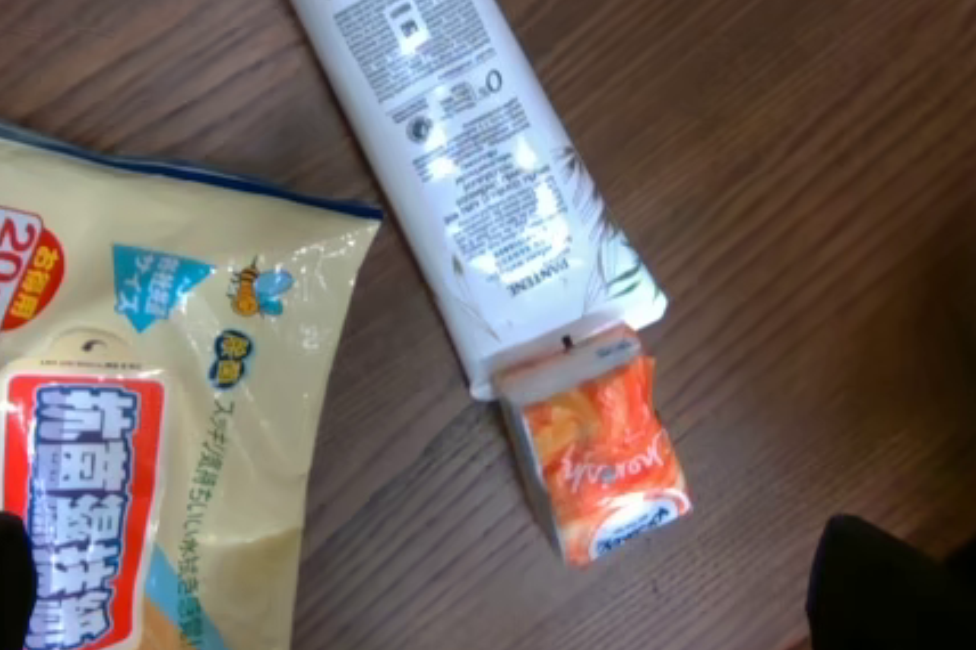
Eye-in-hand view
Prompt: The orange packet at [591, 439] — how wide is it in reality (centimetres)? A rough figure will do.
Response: Approx. 5cm

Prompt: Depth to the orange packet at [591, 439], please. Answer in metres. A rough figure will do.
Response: Approx. 0.24m

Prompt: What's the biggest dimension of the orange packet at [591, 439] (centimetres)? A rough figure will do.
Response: Approx. 7cm

